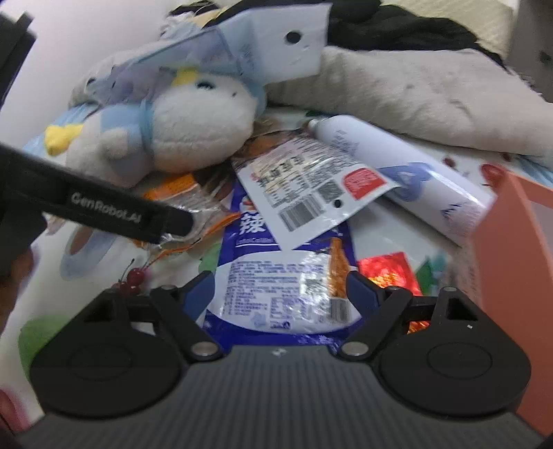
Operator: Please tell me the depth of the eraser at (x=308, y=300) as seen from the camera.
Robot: no eraser visible
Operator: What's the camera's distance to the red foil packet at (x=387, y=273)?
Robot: 18.6 cm
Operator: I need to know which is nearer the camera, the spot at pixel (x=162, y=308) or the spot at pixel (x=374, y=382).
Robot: the spot at pixel (x=374, y=382)
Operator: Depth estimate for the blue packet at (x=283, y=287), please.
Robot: 17.8 cm
